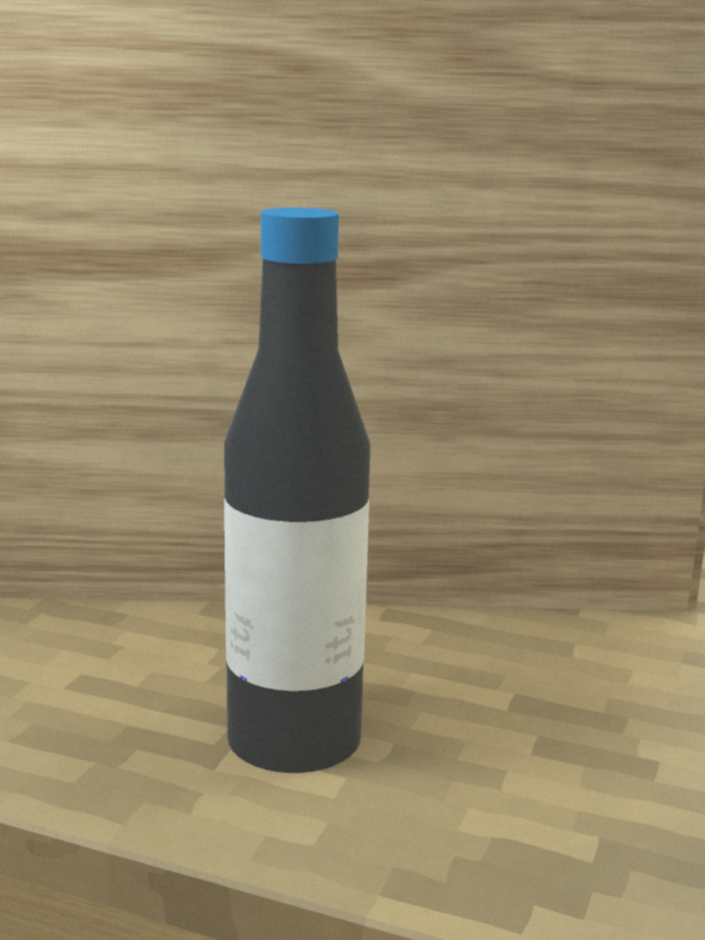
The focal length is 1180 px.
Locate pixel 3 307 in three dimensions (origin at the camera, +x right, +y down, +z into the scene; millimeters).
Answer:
(-177, -82, 597)

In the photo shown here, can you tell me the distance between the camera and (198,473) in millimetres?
627

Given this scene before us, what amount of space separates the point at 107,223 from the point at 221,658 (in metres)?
0.224

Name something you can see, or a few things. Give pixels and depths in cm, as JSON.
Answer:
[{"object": "bottle", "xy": [296, 517], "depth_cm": 46.1}]

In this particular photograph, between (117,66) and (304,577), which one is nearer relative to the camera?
(304,577)

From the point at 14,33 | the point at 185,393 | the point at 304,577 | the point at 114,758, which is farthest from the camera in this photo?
the point at 185,393

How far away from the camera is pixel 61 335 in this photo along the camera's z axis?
60.2cm

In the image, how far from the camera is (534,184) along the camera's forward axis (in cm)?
57.8

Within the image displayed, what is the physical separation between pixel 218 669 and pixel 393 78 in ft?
0.980

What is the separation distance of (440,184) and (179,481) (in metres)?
0.206

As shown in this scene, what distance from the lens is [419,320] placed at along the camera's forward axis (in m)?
0.601

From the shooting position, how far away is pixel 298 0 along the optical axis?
55.0cm

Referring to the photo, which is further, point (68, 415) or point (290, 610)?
point (68, 415)

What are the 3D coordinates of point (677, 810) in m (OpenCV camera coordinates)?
(0.133, 0.139, 0.483)

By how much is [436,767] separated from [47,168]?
33.9 cm

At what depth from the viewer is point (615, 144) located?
57.2cm

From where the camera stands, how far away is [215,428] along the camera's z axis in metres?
0.619

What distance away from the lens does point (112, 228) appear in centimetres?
58.4
